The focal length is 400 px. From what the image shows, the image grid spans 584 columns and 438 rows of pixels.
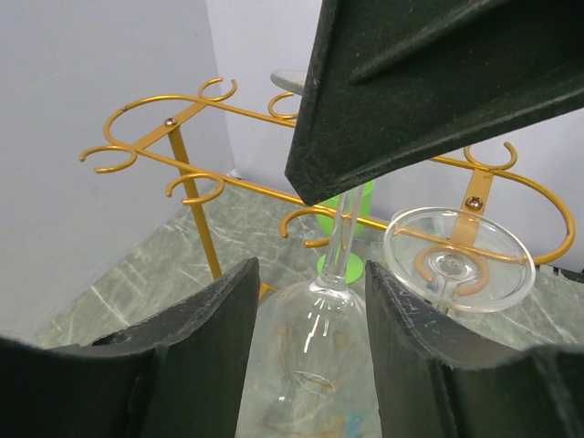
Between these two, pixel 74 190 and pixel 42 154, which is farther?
pixel 74 190

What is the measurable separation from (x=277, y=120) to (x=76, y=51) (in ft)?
1.233

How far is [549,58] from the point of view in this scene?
73 millimetres

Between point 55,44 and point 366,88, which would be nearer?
point 366,88

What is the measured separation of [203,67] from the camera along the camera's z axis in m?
0.725

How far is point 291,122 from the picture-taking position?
11.88 inches

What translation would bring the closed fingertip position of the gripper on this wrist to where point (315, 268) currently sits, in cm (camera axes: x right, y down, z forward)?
(3.1, 6.2, 48.9)

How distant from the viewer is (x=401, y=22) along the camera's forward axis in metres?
0.082

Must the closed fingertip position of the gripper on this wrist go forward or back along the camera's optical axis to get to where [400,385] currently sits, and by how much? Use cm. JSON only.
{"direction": "back", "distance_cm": 7.0}

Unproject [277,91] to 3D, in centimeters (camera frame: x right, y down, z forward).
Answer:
(-2.4, -23.1, 72.2)

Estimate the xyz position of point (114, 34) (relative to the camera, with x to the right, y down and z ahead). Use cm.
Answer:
(-24.4, -25.6, 56.7)

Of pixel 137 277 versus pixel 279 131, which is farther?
pixel 279 131

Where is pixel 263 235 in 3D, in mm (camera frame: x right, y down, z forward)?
(-49, 30, 706)

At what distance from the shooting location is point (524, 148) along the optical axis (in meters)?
0.561

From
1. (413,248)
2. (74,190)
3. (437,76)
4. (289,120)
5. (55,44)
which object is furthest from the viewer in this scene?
(74,190)

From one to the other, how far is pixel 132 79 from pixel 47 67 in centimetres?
12.3

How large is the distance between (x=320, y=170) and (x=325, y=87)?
22 millimetres

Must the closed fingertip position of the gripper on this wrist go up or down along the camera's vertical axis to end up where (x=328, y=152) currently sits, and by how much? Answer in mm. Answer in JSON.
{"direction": "up", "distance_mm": 36}

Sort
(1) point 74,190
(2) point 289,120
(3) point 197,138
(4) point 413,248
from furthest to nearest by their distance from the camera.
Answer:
(3) point 197,138 > (1) point 74,190 > (2) point 289,120 > (4) point 413,248

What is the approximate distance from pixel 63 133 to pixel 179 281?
0.859 feet

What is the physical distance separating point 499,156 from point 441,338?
602mm

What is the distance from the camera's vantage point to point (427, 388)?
0.059m

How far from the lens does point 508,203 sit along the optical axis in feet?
2.054

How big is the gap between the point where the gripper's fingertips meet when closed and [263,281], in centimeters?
48.6

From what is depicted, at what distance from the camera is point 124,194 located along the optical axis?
25.94 inches

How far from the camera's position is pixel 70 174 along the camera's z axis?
1.873 ft
